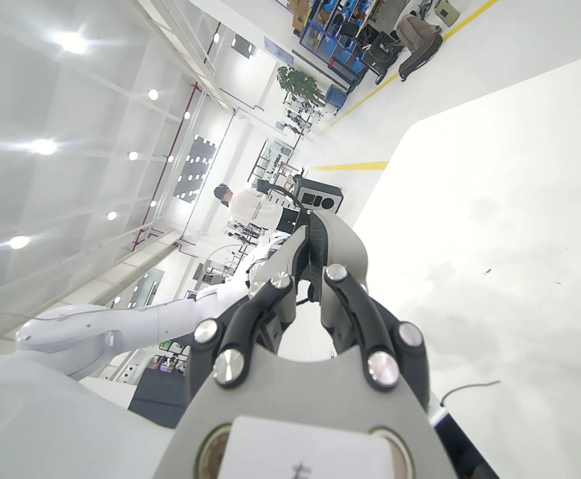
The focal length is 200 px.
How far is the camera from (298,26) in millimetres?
3920

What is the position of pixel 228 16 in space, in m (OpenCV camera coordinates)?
(-1.574, -4.112, 4.004)

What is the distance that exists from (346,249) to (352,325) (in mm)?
37

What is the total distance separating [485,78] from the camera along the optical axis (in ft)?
4.535

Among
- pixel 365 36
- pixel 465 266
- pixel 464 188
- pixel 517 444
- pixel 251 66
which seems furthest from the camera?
pixel 251 66

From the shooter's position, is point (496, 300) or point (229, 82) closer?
point (496, 300)

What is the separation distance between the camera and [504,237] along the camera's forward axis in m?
0.323

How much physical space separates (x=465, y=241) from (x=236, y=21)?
5.779 m

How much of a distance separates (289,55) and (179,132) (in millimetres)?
4206

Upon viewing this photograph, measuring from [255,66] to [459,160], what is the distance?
7541 millimetres

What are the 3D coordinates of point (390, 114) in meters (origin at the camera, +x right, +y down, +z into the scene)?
(1.024, -1.367, 2.512)

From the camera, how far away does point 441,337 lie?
340mm

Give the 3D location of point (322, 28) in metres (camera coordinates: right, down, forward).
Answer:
(0.262, -3.669, 3.788)

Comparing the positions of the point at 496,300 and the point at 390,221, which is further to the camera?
the point at 390,221

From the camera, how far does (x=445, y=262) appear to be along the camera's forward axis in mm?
392

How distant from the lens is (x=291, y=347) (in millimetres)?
2236

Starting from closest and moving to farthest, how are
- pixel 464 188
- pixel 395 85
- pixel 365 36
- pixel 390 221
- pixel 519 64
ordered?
pixel 464 188 < pixel 390 221 < pixel 519 64 < pixel 395 85 < pixel 365 36

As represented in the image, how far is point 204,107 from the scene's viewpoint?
21.047 feet

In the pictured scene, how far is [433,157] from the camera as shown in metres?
0.548

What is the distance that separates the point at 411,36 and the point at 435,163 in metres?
2.760

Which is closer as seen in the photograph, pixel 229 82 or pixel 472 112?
pixel 472 112

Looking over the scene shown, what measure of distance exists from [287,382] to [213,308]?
0.521 m

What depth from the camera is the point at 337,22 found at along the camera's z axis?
3707mm
